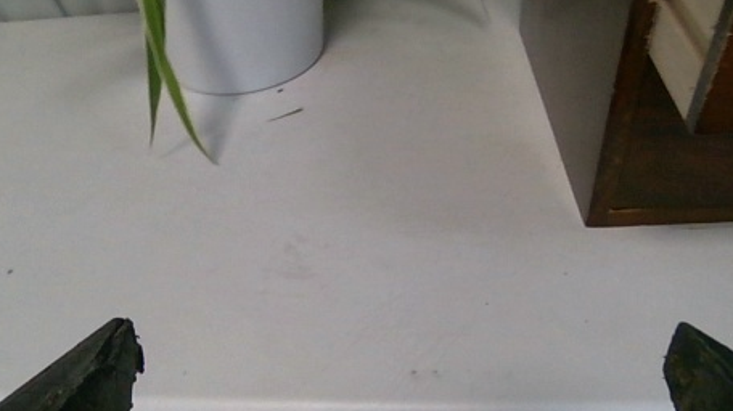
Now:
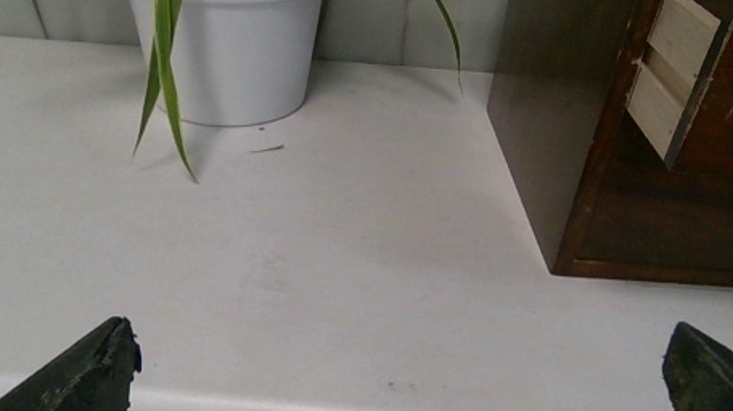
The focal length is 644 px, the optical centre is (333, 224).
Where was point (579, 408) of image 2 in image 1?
[611, 383]
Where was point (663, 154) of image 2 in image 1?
[684, 114]
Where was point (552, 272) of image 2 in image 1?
[586, 224]
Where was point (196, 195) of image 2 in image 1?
[216, 177]
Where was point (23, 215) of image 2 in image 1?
[55, 222]
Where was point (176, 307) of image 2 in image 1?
[202, 307]
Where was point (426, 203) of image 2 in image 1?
[452, 155]
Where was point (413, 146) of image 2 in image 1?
[439, 88]
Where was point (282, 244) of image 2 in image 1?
[303, 224]
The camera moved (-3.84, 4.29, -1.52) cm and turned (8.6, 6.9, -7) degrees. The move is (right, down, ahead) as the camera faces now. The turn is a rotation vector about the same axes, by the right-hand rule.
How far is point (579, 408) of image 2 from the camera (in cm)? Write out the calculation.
Match in image 1: (611, 383)
Lens distortion: small
With the camera's turn undone = (611, 383) rotated by (-8.6, -6.9, 7) degrees = (508, 510)
Disparity in y = 510 − 408 = 102 px
Pixels from centre = 510 − 224 = 286 px
Depth = (focal length × move down − pixels from centre × move ahead) ÷ disparity = (644 × 4.29 − 286 × (-1.52)) ÷ 102 = (2762.76 − (-434.72)) ÷ 102 = 3197.48 ÷ 102 = 31.3 cm
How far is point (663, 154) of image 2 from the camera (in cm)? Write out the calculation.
Match in image 1: (684, 114)
Lens distortion: small
With the camera's turn undone = (684, 114) rotated by (-8.6, -6.9, 7) degrees = (591, 251)
Disparity in y = 251 − 154 = 97 px
Pixels from centre = 251 − 224 = 27 px
Depth = (focal length × move down − pixels from centre × move ahead) ÷ disparity = (644 × 4.29 − 27 × (-1.52)) ÷ 97 = (2762.76 − (-41.04)) ÷ 97 = 2803.8 ÷ 97 = 28.9 cm
